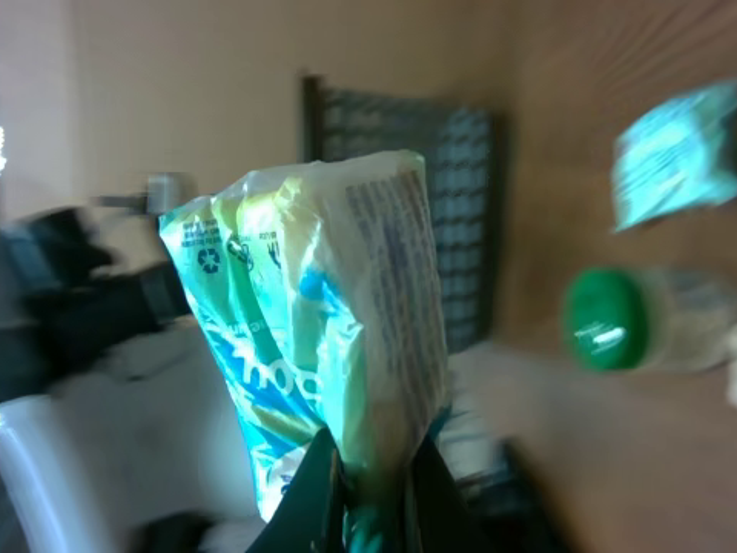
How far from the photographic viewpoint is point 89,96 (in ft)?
2.974

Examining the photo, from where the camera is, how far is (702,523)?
316 millimetres

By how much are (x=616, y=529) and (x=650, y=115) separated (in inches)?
13.00

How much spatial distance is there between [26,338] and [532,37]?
609 millimetres

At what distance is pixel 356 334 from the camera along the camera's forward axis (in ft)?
0.244

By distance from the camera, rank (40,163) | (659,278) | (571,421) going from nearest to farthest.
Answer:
(659,278), (571,421), (40,163)

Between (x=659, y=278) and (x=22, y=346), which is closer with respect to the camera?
(x=659, y=278)

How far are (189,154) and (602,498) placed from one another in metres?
0.830

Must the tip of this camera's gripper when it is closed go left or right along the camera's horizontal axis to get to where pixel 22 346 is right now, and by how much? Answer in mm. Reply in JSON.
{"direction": "left", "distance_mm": 303}

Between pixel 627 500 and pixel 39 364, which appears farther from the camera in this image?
pixel 39 364

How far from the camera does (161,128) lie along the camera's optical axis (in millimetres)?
909

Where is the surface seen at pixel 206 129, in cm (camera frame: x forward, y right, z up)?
(91.1, -29.2, 26.6)

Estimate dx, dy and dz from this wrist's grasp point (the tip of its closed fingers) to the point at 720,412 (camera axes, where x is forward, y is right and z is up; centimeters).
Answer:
(20.8, 21.9, -5.2)

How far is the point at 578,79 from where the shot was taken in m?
0.473

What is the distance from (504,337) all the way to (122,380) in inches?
17.73

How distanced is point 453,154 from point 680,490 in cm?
43.7

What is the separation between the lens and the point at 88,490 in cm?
43.9

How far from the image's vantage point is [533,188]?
1.877 ft

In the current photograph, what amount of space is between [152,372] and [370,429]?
49.5cm

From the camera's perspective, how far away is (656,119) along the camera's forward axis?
1.029 feet

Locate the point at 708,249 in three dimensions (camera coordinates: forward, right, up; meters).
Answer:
(0.313, 0.222, 0.018)

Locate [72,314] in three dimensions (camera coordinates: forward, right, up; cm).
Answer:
(46.4, -26.9, -3.4)

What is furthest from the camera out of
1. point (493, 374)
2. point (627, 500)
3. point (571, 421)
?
point (493, 374)

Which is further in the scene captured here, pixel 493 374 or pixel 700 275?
pixel 493 374

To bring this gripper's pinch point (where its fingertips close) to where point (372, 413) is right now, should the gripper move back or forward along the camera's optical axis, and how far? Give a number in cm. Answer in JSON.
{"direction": "back", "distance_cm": 1.9}

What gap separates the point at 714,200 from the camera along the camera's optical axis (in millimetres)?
277

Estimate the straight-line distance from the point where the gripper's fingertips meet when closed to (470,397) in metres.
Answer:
0.730
